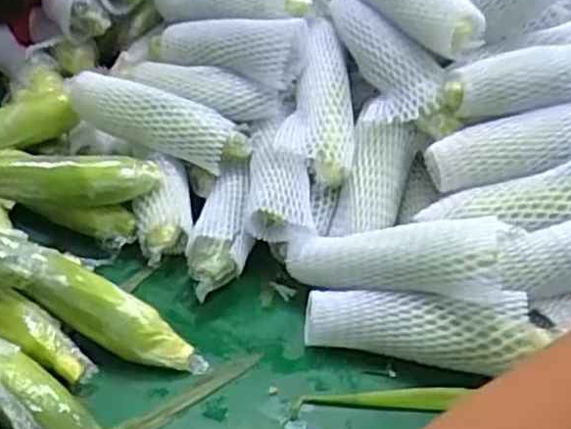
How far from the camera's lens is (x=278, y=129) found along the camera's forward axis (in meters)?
0.850

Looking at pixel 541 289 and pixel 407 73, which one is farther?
pixel 407 73

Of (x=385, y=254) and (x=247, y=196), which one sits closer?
(x=385, y=254)

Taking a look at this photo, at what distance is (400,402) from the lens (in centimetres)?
70.1

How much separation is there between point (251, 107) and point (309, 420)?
1.288 ft

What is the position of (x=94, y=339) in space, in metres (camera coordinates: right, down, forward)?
(-0.191, 0.125, 0.703)

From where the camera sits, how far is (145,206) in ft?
2.737

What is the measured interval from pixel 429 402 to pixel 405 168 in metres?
0.277

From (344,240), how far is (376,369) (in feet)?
0.458

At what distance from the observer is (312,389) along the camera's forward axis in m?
0.711

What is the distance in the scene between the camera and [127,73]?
93.2cm

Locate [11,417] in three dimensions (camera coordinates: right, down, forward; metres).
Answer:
(-0.231, 0.171, 0.587)

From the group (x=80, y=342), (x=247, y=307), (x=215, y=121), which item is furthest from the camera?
(x=215, y=121)

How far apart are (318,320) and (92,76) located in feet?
1.353

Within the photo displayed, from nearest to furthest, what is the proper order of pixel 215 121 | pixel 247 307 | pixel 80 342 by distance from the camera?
pixel 80 342 → pixel 247 307 → pixel 215 121

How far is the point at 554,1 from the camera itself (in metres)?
0.877

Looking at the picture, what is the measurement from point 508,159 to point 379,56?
0.627ft

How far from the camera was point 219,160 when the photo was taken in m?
0.877

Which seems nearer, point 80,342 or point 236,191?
point 80,342

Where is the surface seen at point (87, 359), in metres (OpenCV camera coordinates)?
(-0.194, 0.143, 0.691)

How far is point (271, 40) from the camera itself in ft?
2.841

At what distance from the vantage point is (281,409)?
694 mm

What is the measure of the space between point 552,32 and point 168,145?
485mm
